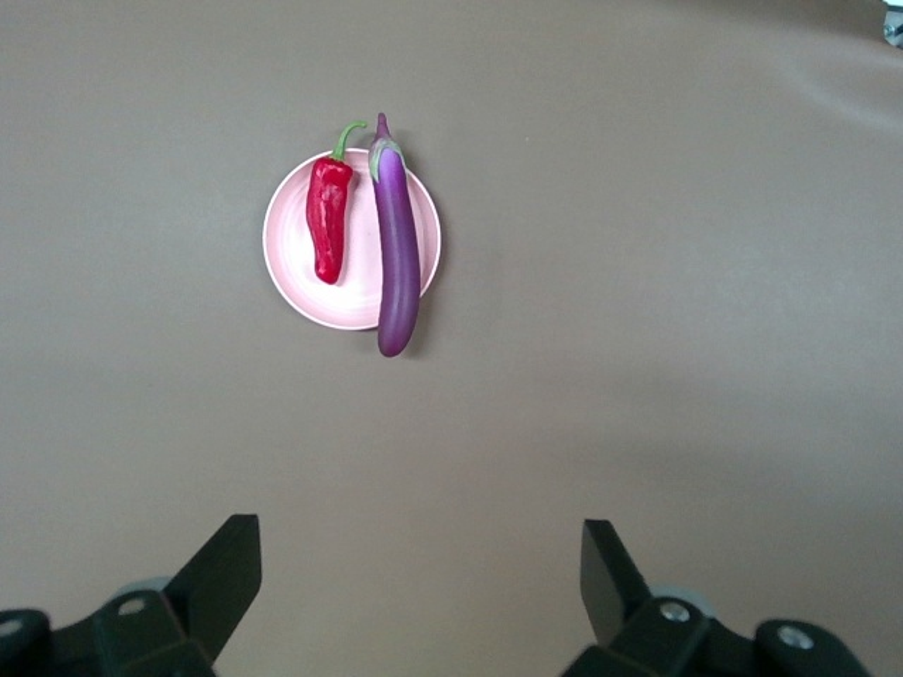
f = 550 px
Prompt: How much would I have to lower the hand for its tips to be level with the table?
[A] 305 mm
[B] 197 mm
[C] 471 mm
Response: [C]

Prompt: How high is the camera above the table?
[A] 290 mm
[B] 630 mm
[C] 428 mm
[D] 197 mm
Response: [B]

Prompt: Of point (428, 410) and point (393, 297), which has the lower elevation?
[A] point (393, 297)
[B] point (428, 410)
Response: [B]

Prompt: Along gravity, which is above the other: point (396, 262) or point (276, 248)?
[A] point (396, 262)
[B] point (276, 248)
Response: [A]

